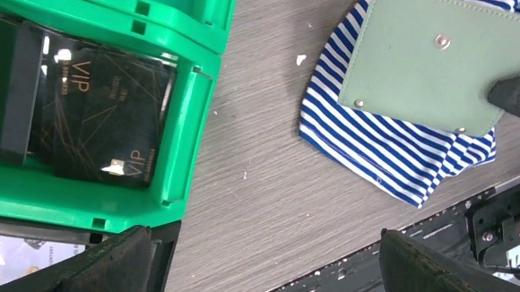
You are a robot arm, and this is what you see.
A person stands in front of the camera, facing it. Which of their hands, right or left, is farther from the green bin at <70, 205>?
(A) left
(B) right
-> (A)
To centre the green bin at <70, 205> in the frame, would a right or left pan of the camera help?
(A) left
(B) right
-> (A)
